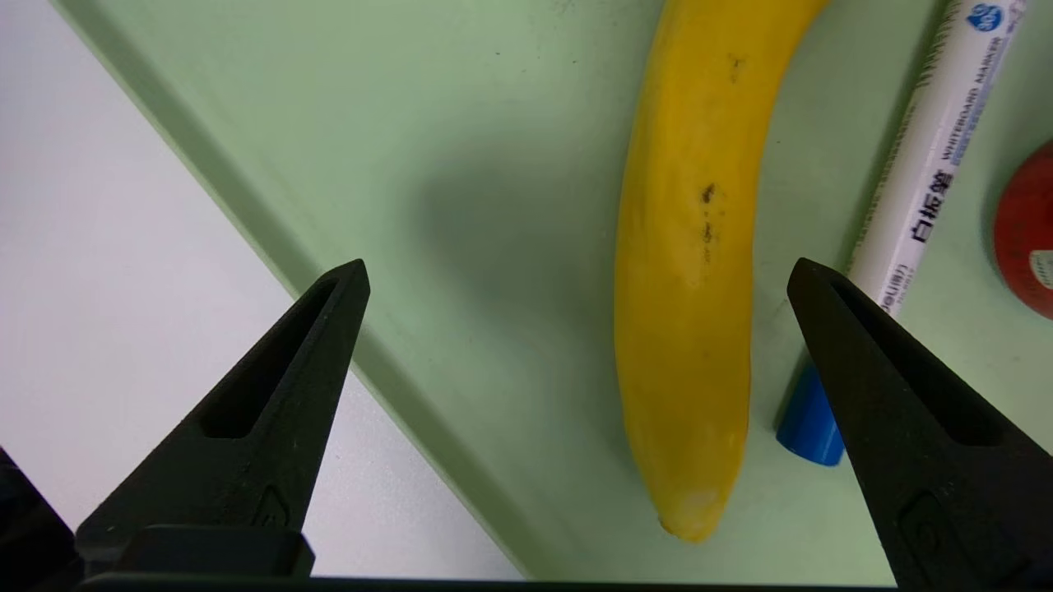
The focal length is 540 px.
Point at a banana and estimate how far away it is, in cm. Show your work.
Pixel: (725, 39)
Endpoints: (617, 245), (751, 269)
Span in pixels = √((751 - 617)² + (269 - 245)²) = 136 px
Actual span ≈ 3.3 cm
Depth = focal length × actual span / span in pixels = 540 × 3.3 / 136 = 13.1 cm
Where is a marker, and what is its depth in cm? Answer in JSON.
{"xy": [977, 27], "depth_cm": 13.2}
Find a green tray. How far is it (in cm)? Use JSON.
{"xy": [396, 130], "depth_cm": 16.9}
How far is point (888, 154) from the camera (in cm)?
15.2
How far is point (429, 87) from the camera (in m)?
0.166
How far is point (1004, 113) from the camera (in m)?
0.147
